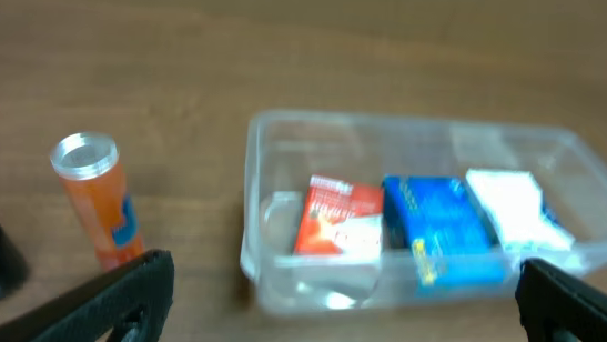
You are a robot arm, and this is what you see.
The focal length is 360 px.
Taking the dark bottle located at (6, 262) as zero, is the gripper's sideways error toward the camera's right or left? right
Is a right pan the correct fix for the dark bottle located at (6, 262) being off-centre? no
